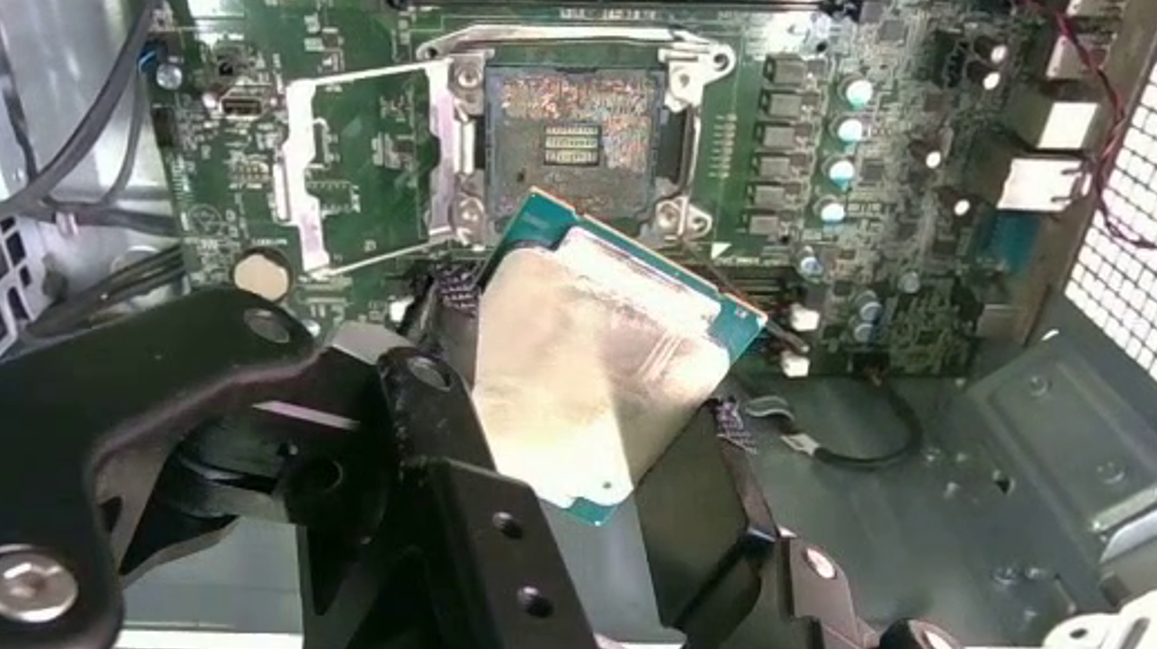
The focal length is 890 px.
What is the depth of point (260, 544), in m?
0.27
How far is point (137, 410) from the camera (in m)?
0.08
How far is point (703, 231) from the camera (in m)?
0.32
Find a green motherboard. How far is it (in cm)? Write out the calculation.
Location: (831, 101)
Edges: (160, 137), (1097, 137)
Size in pixels = 1097 − 160 = 937 px
Actual size ≈ 30.2 cm
Distance from the camera = focal length × actual size / size in pixels = 890 × 30.2 / 937 = 28.7 cm
